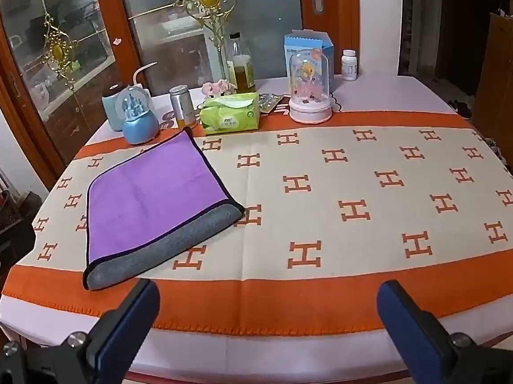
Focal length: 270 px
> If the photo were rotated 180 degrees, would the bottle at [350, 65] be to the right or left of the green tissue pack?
left
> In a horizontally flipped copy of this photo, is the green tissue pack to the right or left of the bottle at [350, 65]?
right
